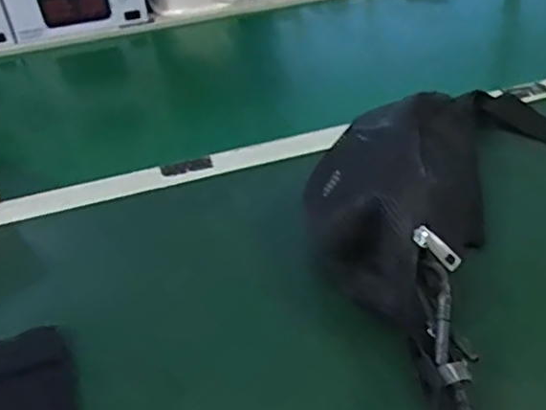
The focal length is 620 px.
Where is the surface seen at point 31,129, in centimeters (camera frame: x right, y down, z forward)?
(-35.6, -10.9, 95.1)

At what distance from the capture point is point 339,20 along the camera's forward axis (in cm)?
107.1

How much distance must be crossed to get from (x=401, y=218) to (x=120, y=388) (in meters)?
0.23

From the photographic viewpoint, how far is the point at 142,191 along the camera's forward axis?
0.63 meters

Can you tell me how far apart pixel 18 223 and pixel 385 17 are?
0.73 metres

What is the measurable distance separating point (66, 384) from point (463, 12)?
93.6 cm

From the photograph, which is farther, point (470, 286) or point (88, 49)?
point (88, 49)

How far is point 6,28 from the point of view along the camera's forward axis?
90.8 cm

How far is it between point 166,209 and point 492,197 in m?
0.31

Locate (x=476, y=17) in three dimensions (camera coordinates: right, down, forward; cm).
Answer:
(35.7, -32.5, 110.0)

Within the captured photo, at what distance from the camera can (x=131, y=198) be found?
62.1 cm

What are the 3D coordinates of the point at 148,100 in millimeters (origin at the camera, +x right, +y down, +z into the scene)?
(-193, -162, 1001)

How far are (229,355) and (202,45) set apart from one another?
623 millimetres

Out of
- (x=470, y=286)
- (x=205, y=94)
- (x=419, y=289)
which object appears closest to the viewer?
(x=419, y=289)

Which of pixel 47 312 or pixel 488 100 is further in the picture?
pixel 488 100

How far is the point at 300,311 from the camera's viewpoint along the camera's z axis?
20.74 inches

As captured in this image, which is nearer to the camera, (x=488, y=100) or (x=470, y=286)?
(x=470, y=286)

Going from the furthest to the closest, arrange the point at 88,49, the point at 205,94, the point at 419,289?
the point at 205,94 → the point at 88,49 → the point at 419,289

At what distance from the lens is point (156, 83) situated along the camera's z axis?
99.3 centimetres

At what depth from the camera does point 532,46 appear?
114.7 centimetres

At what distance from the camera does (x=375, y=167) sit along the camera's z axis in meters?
0.49

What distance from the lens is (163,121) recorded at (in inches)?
40.76

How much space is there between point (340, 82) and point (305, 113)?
8.3 centimetres
